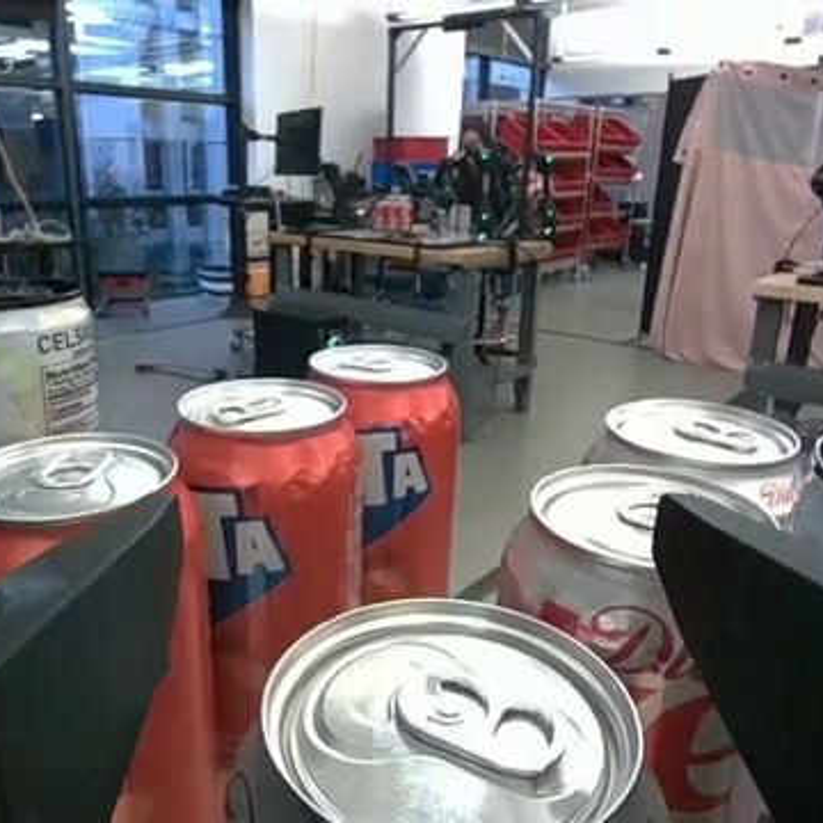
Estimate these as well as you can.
Compared with the fingertips, the pale Diet Coke can at 579,572 sits off to the side by 0.03 m right.
The gripper-frame move from the fingertips to the tall silver can at 446,716 is 0.00 m right, 0.02 m down and 0.02 m back.
The estimated depth of the pale Diet Coke can at 579,572 from the camera is 0.15 m.
